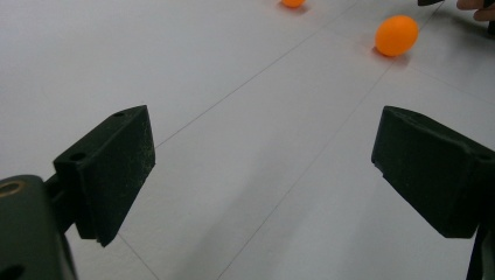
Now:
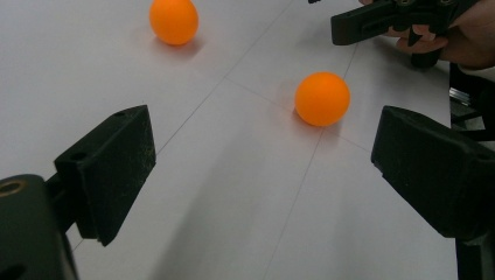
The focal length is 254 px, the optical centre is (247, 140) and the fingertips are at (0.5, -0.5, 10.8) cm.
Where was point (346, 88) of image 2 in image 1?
[416, 27]
